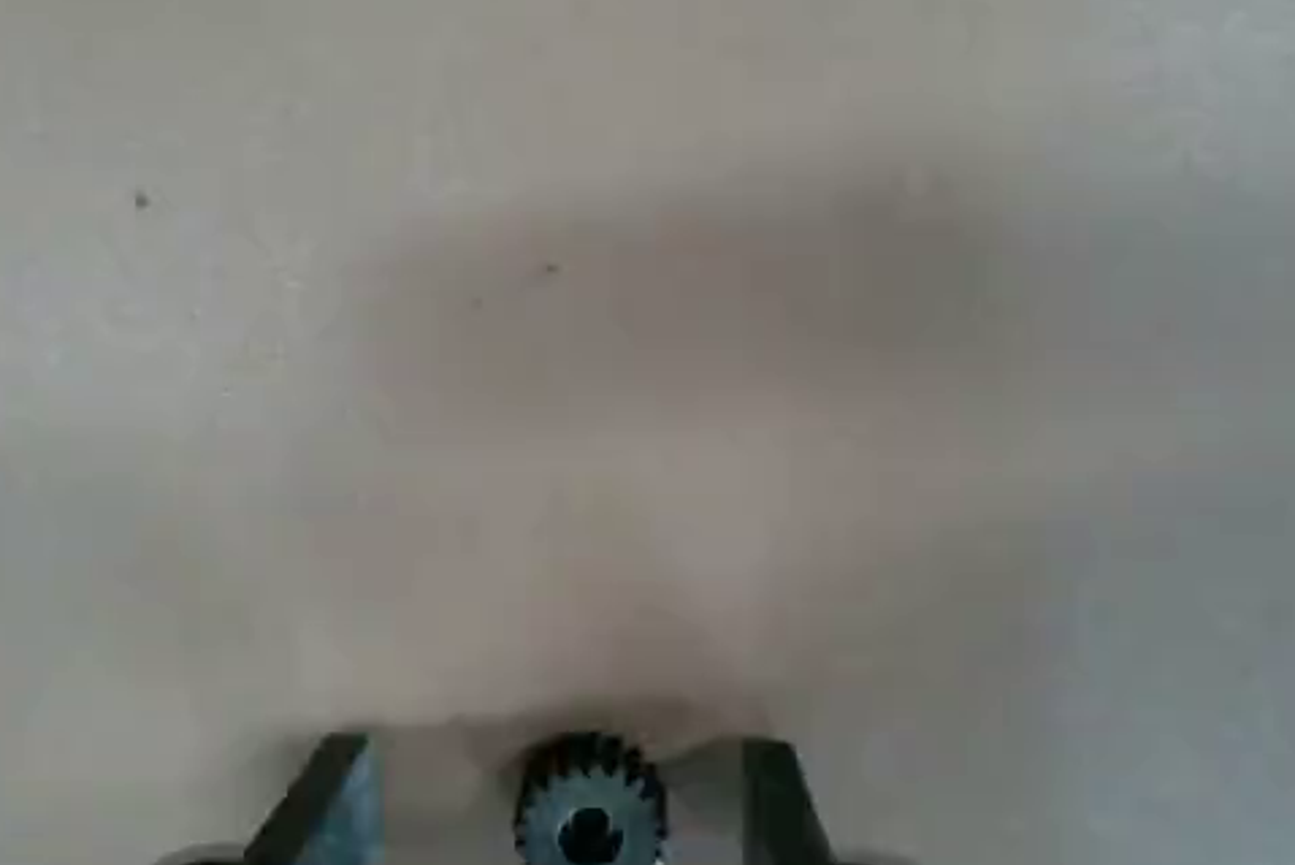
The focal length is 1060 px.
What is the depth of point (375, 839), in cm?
14.8
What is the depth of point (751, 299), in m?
0.145
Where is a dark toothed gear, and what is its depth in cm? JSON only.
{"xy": [591, 806], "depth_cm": 14.5}
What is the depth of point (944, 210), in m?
0.144
